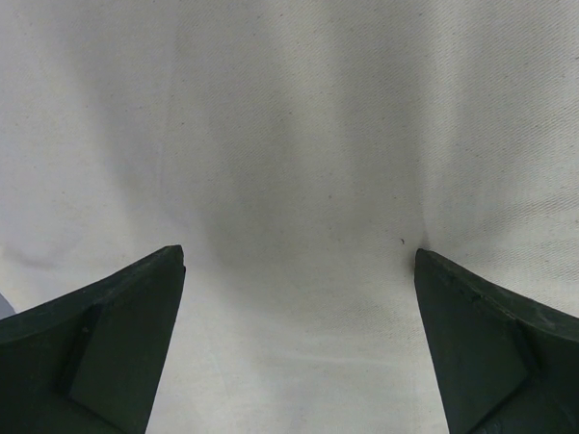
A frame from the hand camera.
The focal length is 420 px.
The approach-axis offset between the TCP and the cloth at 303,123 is 24 millimeters.
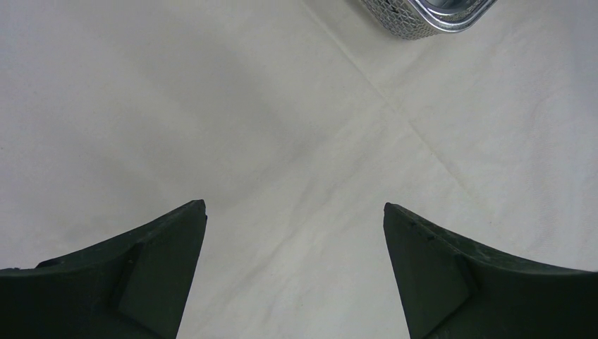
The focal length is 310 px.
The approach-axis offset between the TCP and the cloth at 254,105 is 129 millimeters.
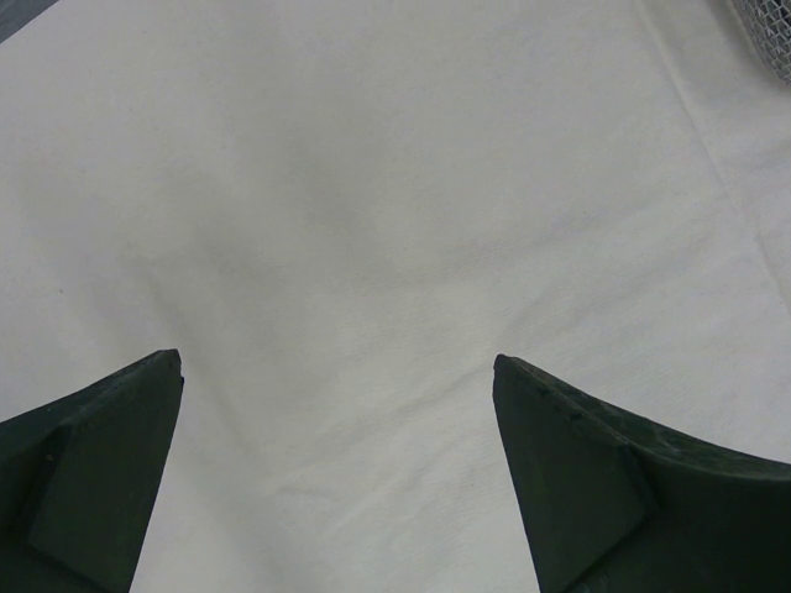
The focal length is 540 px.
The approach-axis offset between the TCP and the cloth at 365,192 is 151 millimeters.
